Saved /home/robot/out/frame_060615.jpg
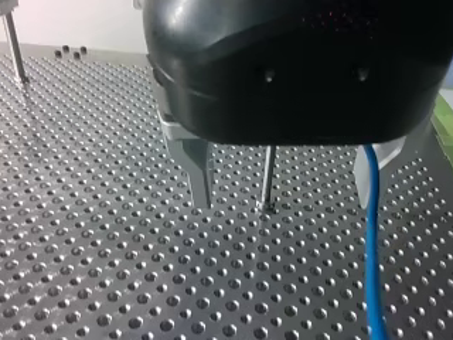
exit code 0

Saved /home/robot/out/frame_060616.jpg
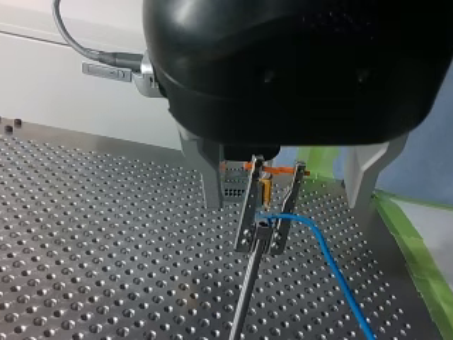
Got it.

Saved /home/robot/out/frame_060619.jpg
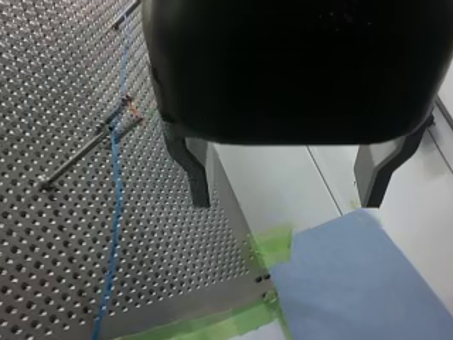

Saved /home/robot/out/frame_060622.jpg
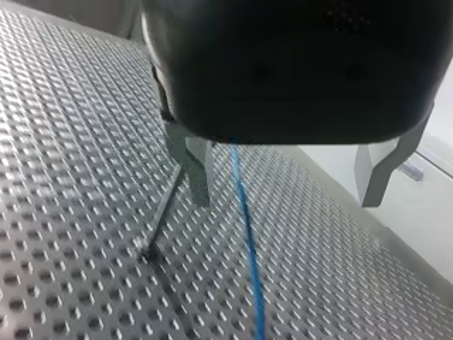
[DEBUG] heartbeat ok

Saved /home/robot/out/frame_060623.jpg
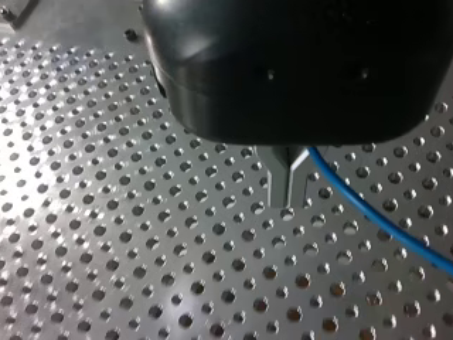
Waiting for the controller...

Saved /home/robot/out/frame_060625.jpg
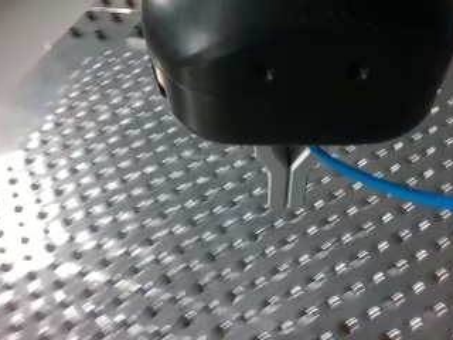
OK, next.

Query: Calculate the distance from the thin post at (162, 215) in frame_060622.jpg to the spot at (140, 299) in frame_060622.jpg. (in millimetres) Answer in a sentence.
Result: Going straight from the thin post at (162, 215) in frame_060622.jpg to the spot at (140, 299) in frame_060622.jpg covers 64 mm.
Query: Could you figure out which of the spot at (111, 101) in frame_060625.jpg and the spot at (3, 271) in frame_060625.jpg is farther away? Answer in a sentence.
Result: Between the spot at (111, 101) in frame_060625.jpg and the spot at (3, 271) in frame_060625.jpg, the more distant from the lens is the spot at (111, 101) in frame_060625.jpg.
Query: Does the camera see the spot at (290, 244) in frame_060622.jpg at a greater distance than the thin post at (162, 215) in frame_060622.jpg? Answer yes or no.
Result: yes
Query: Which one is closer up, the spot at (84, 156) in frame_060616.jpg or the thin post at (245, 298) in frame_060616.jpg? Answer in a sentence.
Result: Measured from the camera, the closer of the spot at (84, 156) in frame_060616.jpg and the thin post at (245, 298) in frame_060616.jpg is the thin post at (245, 298) in frame_060616.jpg.
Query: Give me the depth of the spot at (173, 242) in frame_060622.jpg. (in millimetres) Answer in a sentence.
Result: The distance between the lens and the spot at (173, 242) in frame_060622.jpg is 373 mm.
